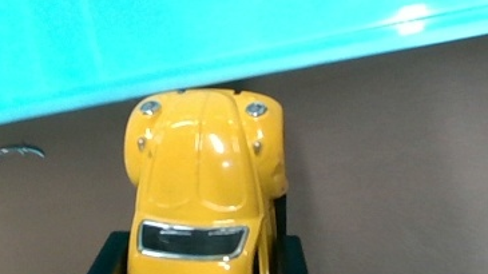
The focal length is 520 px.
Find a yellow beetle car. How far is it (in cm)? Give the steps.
Location: (203, 147)
Endpoints: (130, 246), (274, 243)
Apparent size = sqrt((274 - 130)^2 + (246 - 243)^2) = 144 px
Actual size ≈ 4.0 cm
Depth = focal length * actual size / apparent size = 520 * 4.0 / 144 = 14.4 cm
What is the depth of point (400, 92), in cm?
24.8
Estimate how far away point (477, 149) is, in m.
0.243
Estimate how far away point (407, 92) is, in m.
0.247
